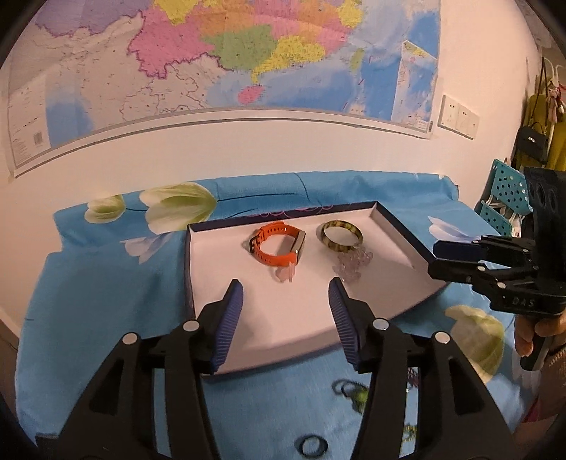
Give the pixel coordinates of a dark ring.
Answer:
[311,446]

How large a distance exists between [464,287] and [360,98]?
1.170 ft

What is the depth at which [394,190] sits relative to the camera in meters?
0.436

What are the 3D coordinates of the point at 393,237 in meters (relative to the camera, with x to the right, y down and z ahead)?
(0.171, 0.016, 0.311)

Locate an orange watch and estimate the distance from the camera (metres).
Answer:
[278, 244], 0.282 metres

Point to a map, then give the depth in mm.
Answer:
(248, 53), 228 mm

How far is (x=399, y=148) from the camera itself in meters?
0.408

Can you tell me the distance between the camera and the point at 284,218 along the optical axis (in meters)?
0.300

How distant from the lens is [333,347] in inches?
6.30

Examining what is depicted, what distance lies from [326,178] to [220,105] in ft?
0.711

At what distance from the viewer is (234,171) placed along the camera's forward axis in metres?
0.335

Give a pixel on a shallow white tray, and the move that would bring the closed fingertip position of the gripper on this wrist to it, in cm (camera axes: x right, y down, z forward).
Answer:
(248,318), offset (-3.5, 5.3, 6.5)

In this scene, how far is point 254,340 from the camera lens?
0.178m

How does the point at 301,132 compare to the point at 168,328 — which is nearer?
the point at 168,328

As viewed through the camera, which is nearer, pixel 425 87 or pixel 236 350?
pixel 236 350

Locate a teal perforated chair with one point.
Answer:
[502,198]

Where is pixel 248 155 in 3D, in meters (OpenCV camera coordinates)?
(-0.057, -0.115, 0.327)

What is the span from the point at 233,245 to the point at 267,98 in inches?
8.52

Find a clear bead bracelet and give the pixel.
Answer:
(352,265)

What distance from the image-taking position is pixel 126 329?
158mm

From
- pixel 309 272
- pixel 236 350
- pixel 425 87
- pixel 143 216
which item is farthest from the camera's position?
pixel 425 87

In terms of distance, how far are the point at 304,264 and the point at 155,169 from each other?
26.2 centimetres

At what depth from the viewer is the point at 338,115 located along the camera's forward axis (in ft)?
1.080
